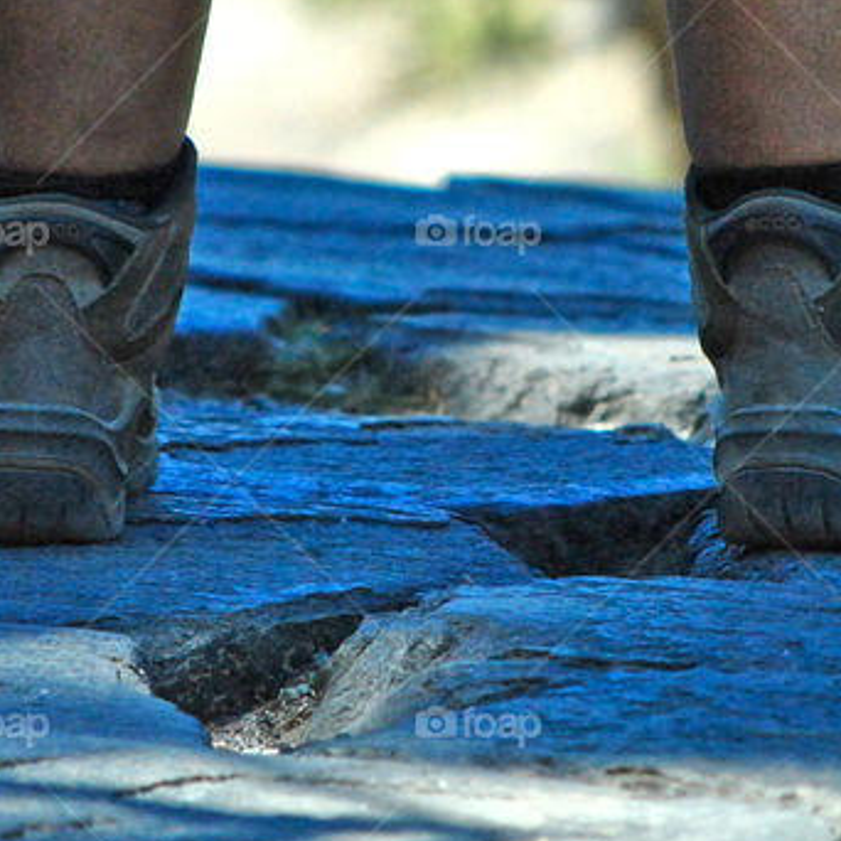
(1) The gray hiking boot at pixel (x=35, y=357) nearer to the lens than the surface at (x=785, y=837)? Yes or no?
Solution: No
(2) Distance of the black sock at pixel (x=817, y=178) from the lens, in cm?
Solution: 168 cm
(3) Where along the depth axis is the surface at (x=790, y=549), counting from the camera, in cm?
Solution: 169 cm
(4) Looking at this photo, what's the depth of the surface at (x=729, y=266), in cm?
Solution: 169 cm
